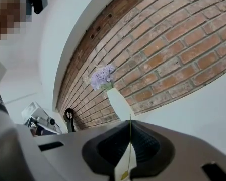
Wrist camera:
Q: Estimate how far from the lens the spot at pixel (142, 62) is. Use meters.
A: The camera is 0.345 m from the spot at pixel (142, 62).
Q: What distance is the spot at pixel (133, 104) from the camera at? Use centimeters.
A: 45.3 cm.
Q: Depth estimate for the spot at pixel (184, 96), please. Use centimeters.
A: About 26.0 cm from the camera.
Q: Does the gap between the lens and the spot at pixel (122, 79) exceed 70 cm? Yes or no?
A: No.
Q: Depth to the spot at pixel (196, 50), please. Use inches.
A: Roughly 6.8 in.
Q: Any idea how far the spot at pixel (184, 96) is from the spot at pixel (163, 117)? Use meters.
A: Straight line: 0.158 m.
